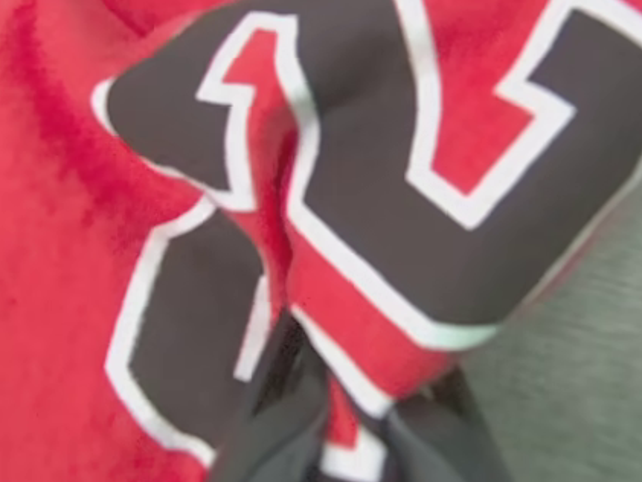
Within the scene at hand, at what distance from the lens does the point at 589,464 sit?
13.8 cm

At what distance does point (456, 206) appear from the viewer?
0.254 feet

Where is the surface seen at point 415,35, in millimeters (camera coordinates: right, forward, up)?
(11, 84, 23)

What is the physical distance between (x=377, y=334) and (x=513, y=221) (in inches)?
0.72

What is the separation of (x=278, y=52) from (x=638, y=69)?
1.58 inches

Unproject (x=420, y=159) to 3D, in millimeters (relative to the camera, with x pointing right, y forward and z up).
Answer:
(11, 81, 9)

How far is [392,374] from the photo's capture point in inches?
3.08

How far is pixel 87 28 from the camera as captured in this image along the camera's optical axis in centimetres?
13.8

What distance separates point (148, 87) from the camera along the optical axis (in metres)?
0.102

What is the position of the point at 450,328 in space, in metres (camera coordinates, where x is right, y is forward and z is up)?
(0.013, 0.076, -0.009)

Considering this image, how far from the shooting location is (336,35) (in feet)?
0.284

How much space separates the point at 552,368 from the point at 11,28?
119mm

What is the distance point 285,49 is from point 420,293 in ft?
0.111

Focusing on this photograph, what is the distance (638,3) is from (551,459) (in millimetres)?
91

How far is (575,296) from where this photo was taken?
0.143 meters

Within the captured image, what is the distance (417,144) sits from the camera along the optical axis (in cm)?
8.2

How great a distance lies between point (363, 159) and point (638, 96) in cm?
3.0

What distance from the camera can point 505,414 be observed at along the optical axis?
143mm
